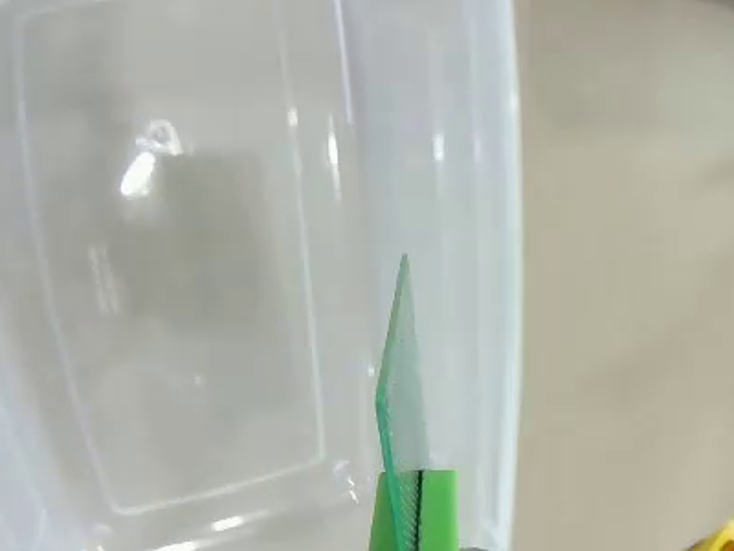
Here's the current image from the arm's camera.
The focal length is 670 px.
Does the spot at 654,392 fall at a range of less than 7in from the camera?
A. Yes B. No
Answer: B
Does the spot at 131,434 fall at a range of less than 30in from the camera?
A. No B. Yes
Answer: B
Does the spot at 55,463 fall at a range of less than 23in from the camera?
A. No B. Yes
Answer: B
Does the spot at 30,395 fall at a range of less than 17in from the camera?
A. Yes B. No
Answer: A
Does the spot at 257,166 fall at a range of less than 5in from the camera?
A. No B. Yes
Answer: A
Does the spot at 268,377 fall at a range of less than 30in from the camera?
A. Yes B. No
Answer: A
From the camera, how far is the spot at 55,32?
A. 9.6in B. 18.7in
Answer: A
The spot at 257,166 from the spot at 30,395, distance?
A. 5.8in B. 2.8in
Answer: A
